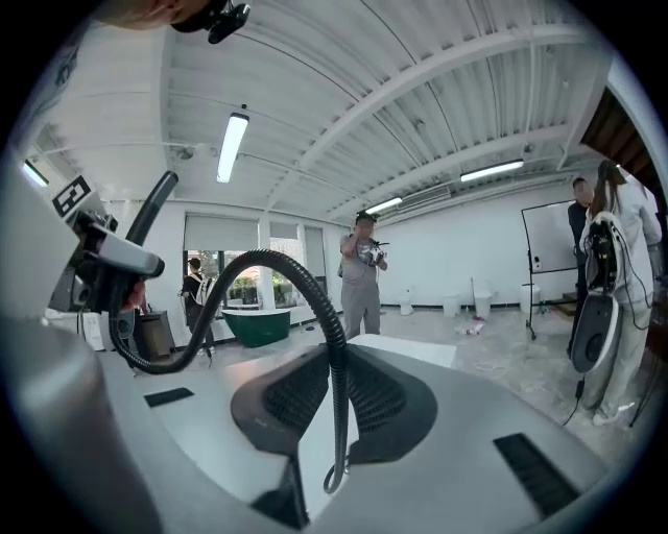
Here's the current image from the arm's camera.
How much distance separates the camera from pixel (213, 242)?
Roughly 2.62 m.

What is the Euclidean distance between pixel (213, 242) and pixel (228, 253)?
Roughly 0.37 m.

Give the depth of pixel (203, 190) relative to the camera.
Roughly 2.21 m.

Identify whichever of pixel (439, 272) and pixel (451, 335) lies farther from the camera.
Pixel (439, 272).

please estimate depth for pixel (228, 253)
Roughly 2.82 m.

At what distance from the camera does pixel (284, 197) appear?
Roughly 3.16 m.

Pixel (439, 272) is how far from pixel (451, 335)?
Roughly 1.97 m.

